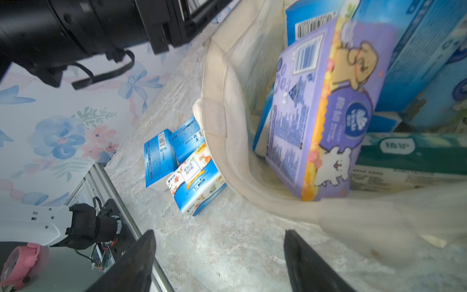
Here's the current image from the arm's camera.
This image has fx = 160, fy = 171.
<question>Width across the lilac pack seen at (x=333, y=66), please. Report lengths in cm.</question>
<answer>Roughly 9.8 centimetres.</answer>
